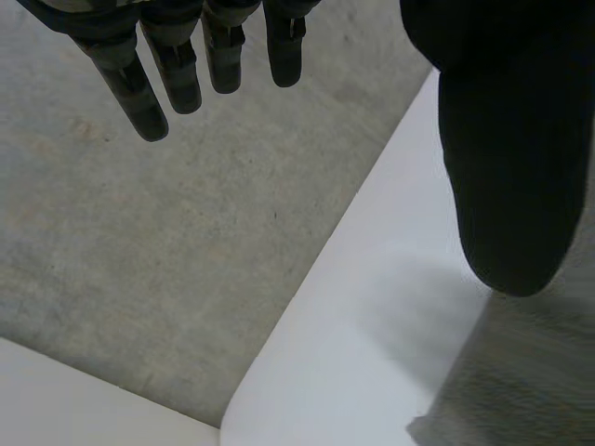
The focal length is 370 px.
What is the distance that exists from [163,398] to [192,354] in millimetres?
87

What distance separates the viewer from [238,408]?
577 mm

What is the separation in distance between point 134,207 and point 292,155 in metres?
0.258

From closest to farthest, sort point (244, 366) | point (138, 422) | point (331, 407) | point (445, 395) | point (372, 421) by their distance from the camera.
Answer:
point (445, 395) < point (372, 421) < point (331, 407) < point (138, 422) < point (244, 366)

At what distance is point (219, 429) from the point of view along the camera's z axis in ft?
1.995

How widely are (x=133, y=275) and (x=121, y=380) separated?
0.173 meters

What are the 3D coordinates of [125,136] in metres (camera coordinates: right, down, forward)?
(-0.256, -0.133, 0.536)

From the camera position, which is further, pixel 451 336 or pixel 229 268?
pixel 229 268

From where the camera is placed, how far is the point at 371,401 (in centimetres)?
32.0

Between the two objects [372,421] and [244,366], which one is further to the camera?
[244,366]

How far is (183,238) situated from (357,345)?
1.068 ft

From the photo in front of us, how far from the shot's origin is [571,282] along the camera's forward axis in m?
0.220

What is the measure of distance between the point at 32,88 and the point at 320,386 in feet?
1.799

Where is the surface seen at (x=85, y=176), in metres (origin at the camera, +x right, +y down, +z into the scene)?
(-0.311, -0.073, 0.530)

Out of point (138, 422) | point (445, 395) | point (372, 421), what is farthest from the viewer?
point (138, 422)

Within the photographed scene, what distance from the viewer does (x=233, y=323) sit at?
609mm

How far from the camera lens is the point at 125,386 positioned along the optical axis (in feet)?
1.903

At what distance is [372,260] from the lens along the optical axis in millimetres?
454

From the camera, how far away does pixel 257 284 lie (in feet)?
2.002

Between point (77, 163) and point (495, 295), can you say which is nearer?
point (495, 295)

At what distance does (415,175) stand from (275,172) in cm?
22.3

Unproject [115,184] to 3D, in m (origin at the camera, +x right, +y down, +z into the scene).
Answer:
(-0.272, -0.062, 0.541)

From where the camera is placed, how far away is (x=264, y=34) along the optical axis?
0.565 meters
